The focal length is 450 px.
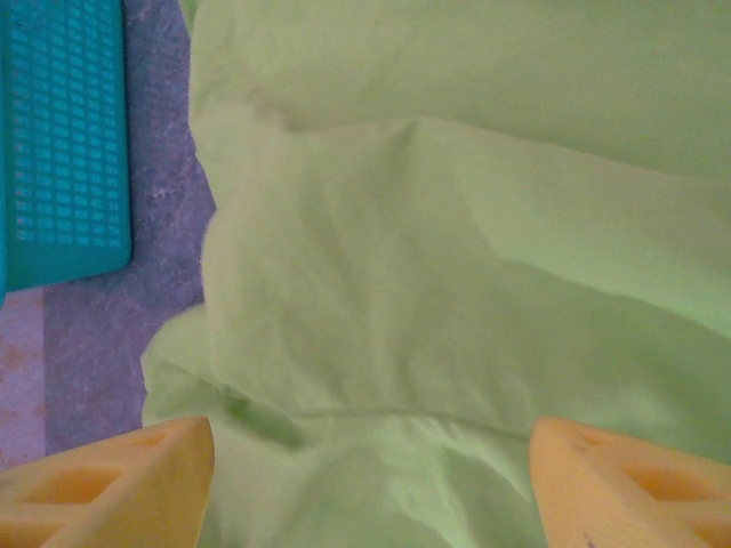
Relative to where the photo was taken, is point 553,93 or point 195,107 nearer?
point 553,93

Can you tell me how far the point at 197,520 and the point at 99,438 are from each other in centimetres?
44.5

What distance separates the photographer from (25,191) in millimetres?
313

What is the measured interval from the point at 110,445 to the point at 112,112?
392mm

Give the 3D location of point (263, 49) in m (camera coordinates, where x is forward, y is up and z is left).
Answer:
(0.290, 0.144, 0.070)

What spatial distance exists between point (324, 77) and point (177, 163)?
0.534 feet

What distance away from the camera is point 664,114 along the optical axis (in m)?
0.16

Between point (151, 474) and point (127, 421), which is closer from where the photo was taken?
point (151, 474)

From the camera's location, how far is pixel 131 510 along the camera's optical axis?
0.06m

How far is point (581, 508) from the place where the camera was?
0.07m

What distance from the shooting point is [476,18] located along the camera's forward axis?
200 mm

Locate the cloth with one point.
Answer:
(435, 285)

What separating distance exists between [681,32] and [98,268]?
0.41 metres

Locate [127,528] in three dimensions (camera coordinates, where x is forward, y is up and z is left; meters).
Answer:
(0.063, -0.037, 0.035)

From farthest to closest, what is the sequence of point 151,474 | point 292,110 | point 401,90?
point 292,110 > point 401,90 > point 151,474

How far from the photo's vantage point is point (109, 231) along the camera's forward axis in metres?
0.37

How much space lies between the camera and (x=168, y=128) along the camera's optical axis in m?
0.36

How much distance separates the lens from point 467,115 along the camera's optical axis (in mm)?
203
